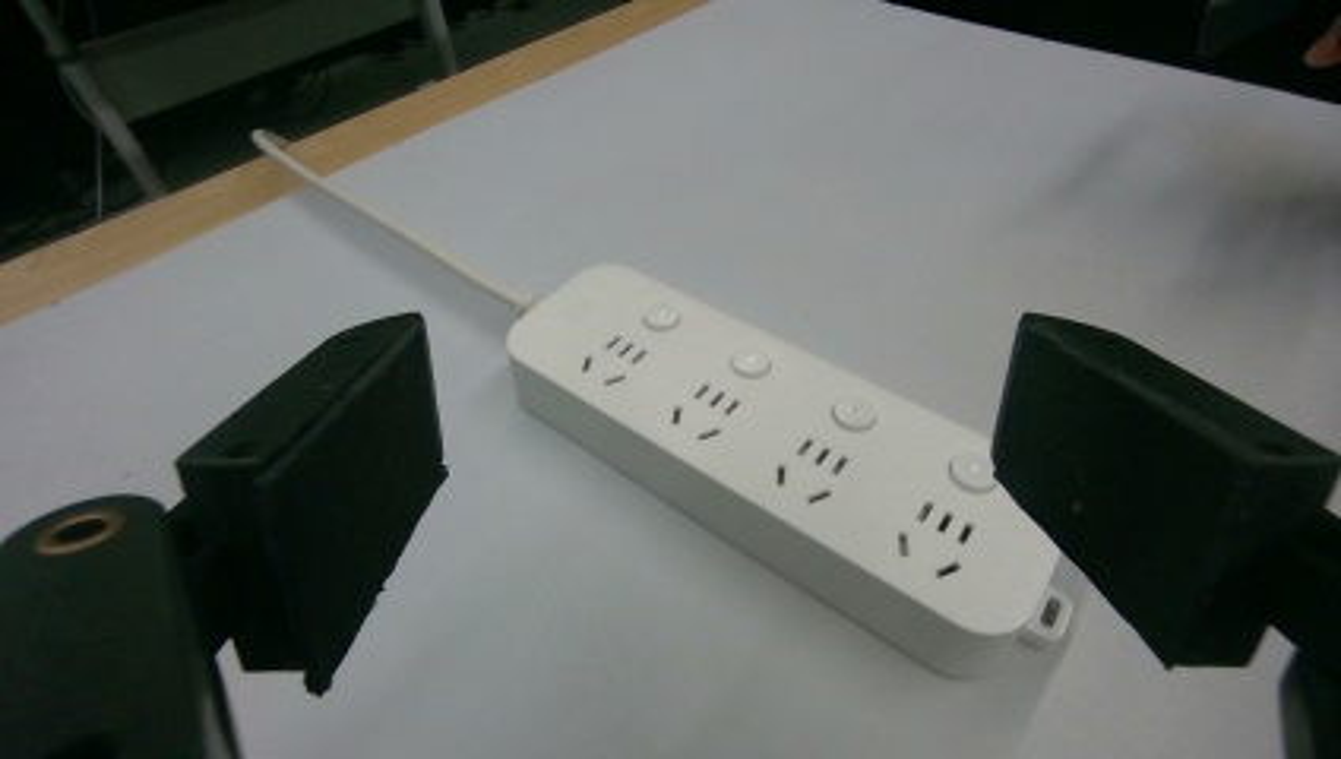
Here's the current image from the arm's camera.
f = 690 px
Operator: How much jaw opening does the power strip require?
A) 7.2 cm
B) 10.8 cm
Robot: A
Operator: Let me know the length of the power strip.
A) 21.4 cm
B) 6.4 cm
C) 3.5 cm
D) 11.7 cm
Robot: A
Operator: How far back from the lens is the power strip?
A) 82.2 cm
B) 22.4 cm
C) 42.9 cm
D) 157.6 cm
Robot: B
